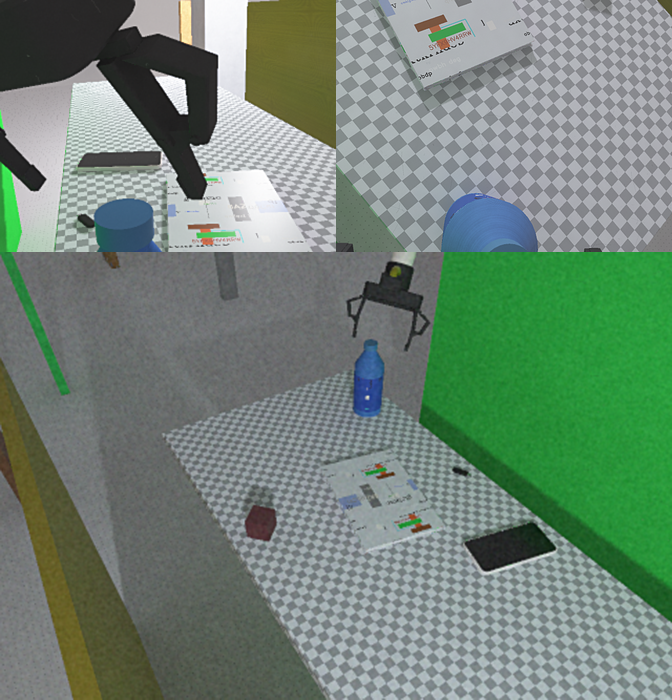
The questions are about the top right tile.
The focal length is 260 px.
A string stretched from the bottle @ (487,226) to the spot at (584,57) would measure 29.4 cm.
Subtracting the depth of the bottle @ (487,226) from that of the spot at (623,194) gives 18.0 cm.
The spot at (433,12) has a depth from the camera of 32.4 cm.
The spot at (584,57) appears at a camera distance of 36.9 cm.
